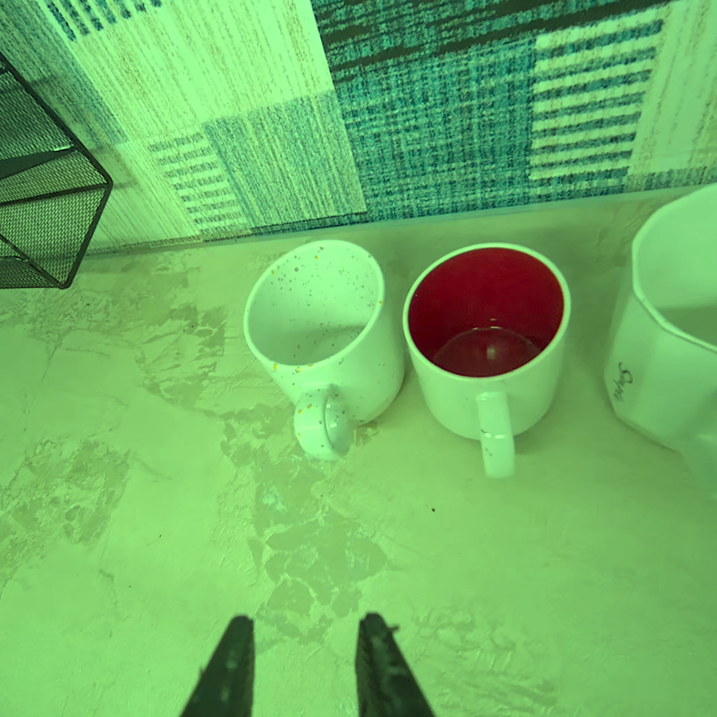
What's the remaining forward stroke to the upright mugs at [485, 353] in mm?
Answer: ~222 mm
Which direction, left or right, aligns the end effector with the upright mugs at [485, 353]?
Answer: right
